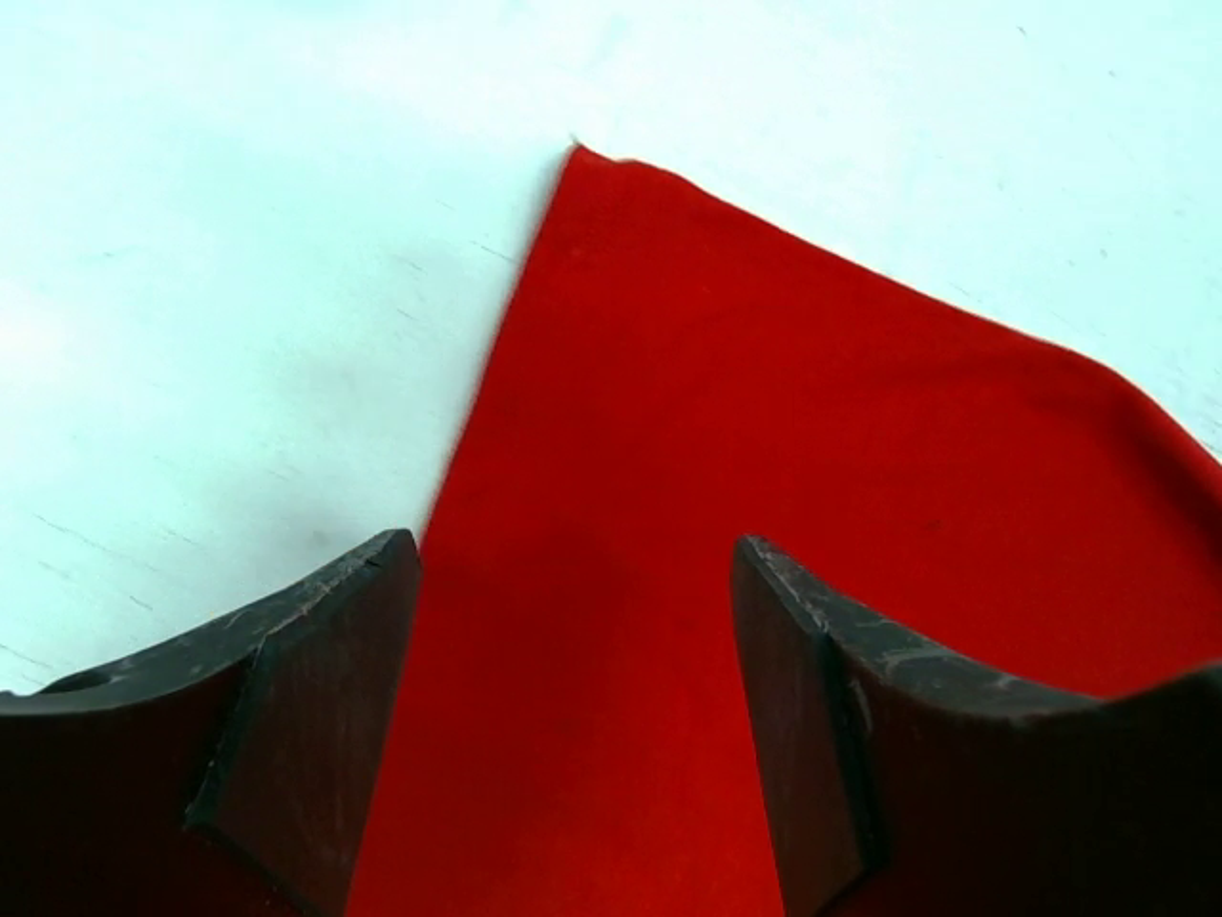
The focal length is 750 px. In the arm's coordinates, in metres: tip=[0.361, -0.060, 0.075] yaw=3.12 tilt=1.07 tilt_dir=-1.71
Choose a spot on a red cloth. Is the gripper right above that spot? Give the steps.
Red cloth: pixel (701, 381)
Spot straight below the gripper: (533, 563)
Error right in the image ≈ 0.049 m
Error up in the image ≈ 0.054 m
Image right, in the arm's axes = (cos(yaw), sin(yaw)) = (cos(3.12), sin(3.12)) = (-1.000, 0.022)
Image up, in the arm's axes = (-sin(yaw), cos(yaw)) = (-0.022, -1.000)
Move = error right × image right + error up × image up = 0.049 × (-1.000, 0.022) + 0.054 × (-0.022, -1.000) = (-0.050, -0.053) m
New position = tip + move = (0.361, -0.060) + (-0.050, -0.053) = (0.311, -0.113) m
Length of the move = √((-0.050)² + (-0.053)²) = 0.073 m
Lined up (within 0.02 m)? 0.073 ≥ 0.02, so no
